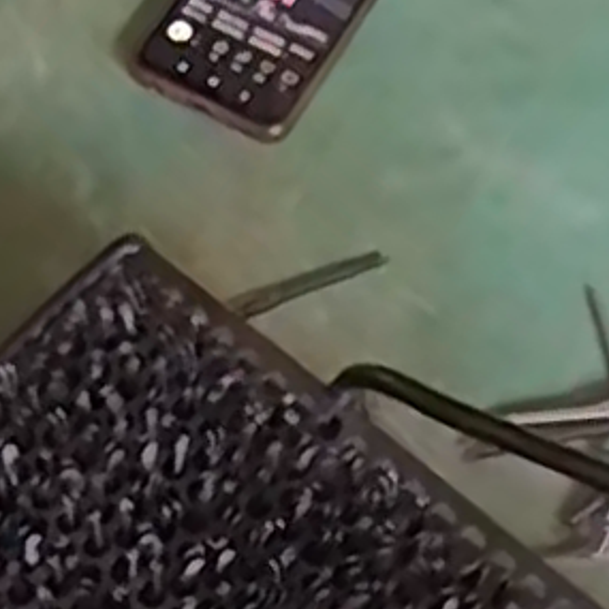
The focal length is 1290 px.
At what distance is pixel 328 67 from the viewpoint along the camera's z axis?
560 millimetres

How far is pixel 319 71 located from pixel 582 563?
0.235 meters

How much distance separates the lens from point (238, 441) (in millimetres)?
406

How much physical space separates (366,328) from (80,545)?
6.33 inches

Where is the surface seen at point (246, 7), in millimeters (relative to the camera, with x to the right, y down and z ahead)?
(-25, -128, 569)

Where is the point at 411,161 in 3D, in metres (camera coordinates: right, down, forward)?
(0.044, -0.059, 0.543)

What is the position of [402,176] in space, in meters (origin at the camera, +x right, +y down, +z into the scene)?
(0.040, -0.053, 0.539)

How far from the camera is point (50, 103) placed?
1.799 ft

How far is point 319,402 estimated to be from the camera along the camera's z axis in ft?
1.379

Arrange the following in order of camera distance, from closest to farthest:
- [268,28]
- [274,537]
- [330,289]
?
[274,537] → [330,289] → [268,28]

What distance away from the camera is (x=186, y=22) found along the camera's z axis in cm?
56.3

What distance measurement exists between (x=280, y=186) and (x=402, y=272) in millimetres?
62

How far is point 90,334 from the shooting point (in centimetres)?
41.5

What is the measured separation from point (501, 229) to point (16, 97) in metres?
0.211

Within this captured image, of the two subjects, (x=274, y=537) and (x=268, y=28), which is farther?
(x=268, y=28)

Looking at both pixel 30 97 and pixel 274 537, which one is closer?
pixel 274 537

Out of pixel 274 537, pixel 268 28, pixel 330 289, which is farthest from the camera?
pixel 268 28

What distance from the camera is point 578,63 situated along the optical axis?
569 millimetres

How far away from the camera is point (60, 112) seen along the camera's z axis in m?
0.546

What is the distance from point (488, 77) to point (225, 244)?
0.139 m

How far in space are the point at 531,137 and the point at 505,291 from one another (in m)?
0.076

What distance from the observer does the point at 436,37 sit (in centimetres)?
57.1

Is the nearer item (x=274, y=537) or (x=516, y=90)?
(x=274, y=537)
